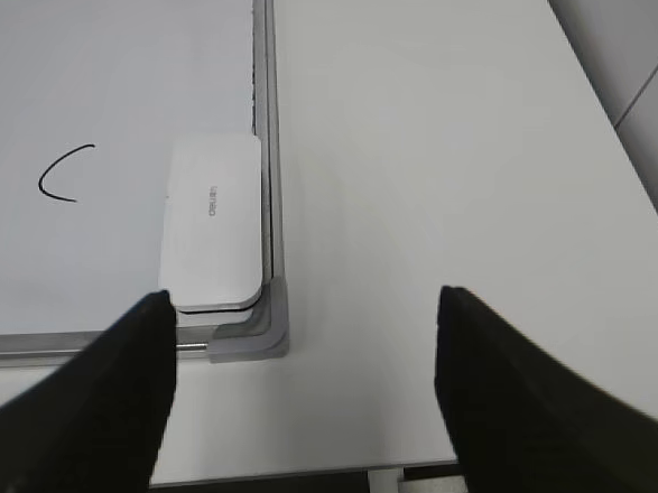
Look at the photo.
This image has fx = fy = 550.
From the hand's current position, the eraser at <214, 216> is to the left.
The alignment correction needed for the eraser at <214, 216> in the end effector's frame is 5.2 centimetres to the left and 7.1 centimetres down.
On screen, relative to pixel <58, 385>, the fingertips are higher.
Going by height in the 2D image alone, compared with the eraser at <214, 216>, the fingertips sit lower.
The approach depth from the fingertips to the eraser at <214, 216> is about 21.2 centimetres.
